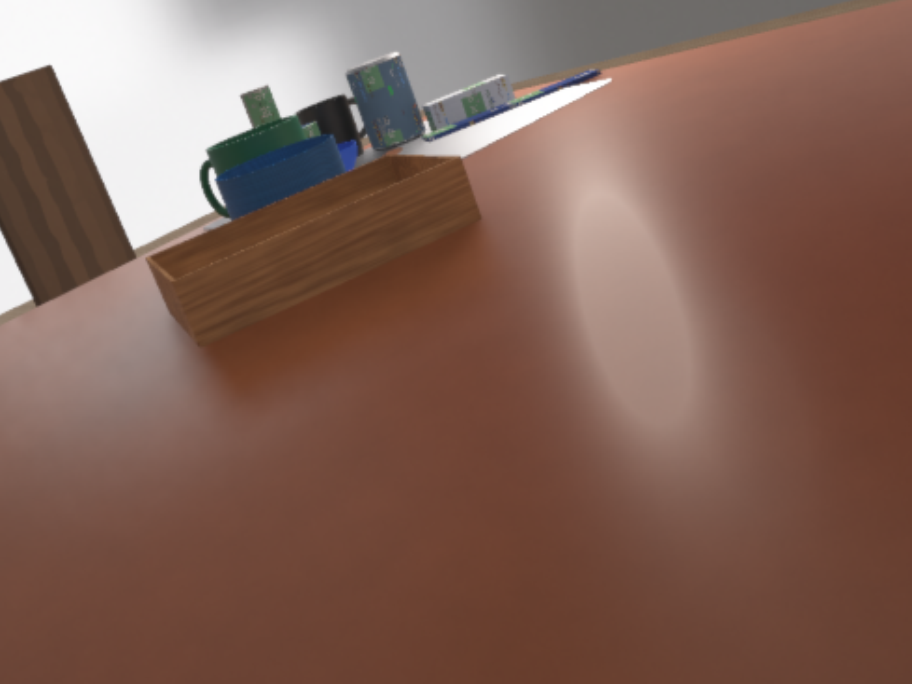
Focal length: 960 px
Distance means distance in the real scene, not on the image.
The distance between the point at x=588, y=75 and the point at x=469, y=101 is 150 millimetres.
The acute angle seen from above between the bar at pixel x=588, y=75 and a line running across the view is 16°.
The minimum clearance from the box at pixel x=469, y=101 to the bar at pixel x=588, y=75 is 23 millimetres.
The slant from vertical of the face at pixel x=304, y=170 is 0°.
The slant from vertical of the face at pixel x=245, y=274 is 0°.
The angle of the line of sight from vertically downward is 70°.
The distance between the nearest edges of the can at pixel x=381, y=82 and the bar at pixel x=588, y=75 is 32 millimetres.
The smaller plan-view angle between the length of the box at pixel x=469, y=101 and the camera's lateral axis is 19°.
